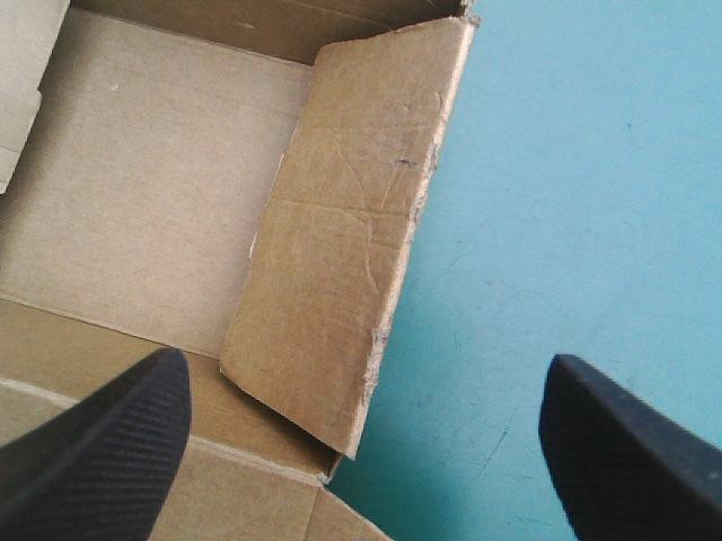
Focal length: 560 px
Q: gripper pushed 29 cm where it points... still short of the box at pixel [214, 185]? Write 1 for yes and 0 for no.
A: 0
Q: The box at pixel [214, 185], left or right of the fingertips, and how much? A rough figure will do. Reply in plain English.
A: Around 8 cm left.
